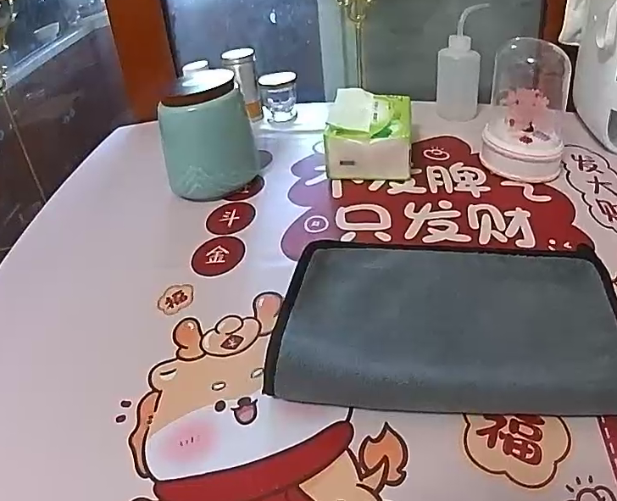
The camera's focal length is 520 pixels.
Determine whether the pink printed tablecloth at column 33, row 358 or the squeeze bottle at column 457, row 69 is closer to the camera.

The pink printed tablecloth is nearer the lens.

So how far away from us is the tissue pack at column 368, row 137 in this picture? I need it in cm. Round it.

Maybe 59 centimeters.

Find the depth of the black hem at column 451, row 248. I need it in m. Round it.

It's 0.49 meters away.

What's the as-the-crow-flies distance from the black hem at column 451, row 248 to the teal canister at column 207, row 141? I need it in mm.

Looks like 290 millimeters.

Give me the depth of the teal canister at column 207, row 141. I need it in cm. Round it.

I'd estimate 58 centimeters.

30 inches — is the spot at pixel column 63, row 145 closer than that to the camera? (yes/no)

No

